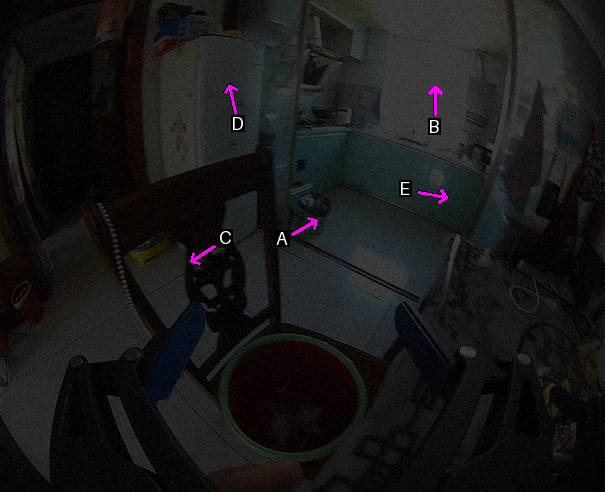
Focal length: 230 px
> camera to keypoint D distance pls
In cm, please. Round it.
108
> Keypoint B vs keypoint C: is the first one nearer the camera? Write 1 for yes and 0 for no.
0
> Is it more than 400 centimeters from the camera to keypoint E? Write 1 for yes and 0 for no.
0
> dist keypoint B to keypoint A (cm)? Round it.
230
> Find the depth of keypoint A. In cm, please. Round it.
185
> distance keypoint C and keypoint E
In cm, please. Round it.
259
